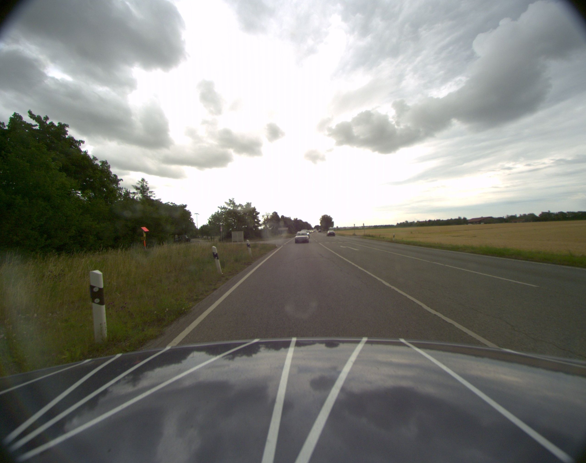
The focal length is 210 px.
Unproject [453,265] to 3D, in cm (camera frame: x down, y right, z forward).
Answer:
(149, 713, 917)

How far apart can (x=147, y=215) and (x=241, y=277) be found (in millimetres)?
14177

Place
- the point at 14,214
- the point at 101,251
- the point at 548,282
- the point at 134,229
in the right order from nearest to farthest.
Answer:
the point at 548,282, the point at 14,214, the point at 101,251, the point at 134,229

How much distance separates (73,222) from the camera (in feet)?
37.1

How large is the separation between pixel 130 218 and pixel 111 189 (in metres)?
5.11

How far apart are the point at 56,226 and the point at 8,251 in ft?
6.19

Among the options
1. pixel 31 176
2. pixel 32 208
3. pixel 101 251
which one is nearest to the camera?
pixel 32 208

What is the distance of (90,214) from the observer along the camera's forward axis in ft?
44.3

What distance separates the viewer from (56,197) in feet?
36.4

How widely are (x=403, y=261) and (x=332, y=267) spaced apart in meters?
3.98

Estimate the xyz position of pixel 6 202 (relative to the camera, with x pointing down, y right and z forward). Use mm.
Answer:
(-1196, -11949, 8871)

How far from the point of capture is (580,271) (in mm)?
7365

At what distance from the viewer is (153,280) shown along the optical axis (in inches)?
297

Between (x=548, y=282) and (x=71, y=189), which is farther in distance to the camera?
(x=71, y=189)

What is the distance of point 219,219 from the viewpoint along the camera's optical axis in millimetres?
52257

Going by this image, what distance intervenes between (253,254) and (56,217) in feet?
33.7

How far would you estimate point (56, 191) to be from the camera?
11.2 m

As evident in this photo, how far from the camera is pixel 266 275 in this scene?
25.5 ft

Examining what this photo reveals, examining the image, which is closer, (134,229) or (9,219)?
(9,219)

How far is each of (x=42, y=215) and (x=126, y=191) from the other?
4203cm

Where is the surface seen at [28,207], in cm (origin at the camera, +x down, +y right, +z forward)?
(-110, -1197, 964)

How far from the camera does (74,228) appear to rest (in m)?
11.6

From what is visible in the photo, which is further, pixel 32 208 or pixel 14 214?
pixel 32 208
